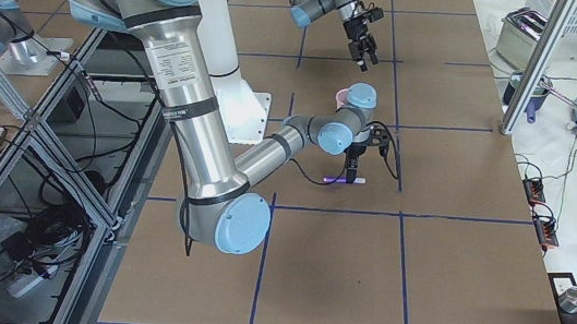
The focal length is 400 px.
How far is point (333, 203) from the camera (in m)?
1.27
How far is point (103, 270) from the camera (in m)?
2.08
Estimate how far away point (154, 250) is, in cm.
116.4
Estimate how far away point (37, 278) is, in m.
1.90
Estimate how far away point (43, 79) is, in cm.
166.4
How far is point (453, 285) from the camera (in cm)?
110.5
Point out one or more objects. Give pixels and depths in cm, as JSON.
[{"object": "aluminium frame post", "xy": [542, 67], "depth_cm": 120.4}, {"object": "dark blue pot with lid", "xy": [538, 102], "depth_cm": 164.8}, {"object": "small metal cup", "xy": [573, 300], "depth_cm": 108.9}, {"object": "silver white toaster", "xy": [521, 30], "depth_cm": 176.5}]
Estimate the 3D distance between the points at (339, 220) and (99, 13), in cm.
78.4
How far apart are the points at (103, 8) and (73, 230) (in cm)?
172.1
